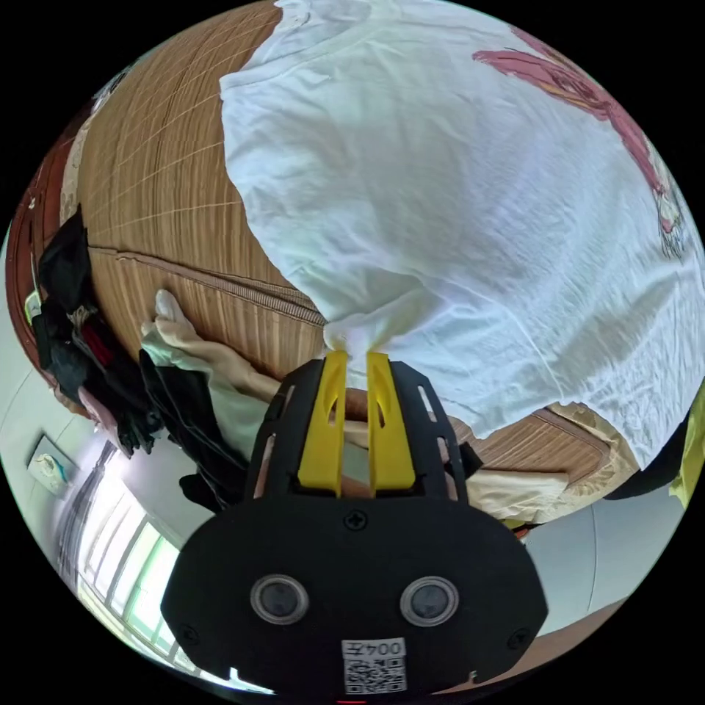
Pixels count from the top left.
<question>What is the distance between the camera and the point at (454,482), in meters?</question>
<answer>Maybe 0.060 meters.</answer>
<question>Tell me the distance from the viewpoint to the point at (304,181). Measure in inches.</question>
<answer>Its depth is about 3.9 inches.</answer>
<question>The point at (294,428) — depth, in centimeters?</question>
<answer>Its depth is about 7.7 centimeters.</answer>
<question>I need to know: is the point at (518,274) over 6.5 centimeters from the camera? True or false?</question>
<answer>True.</answer>
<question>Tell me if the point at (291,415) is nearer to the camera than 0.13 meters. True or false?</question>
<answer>True.</answer>
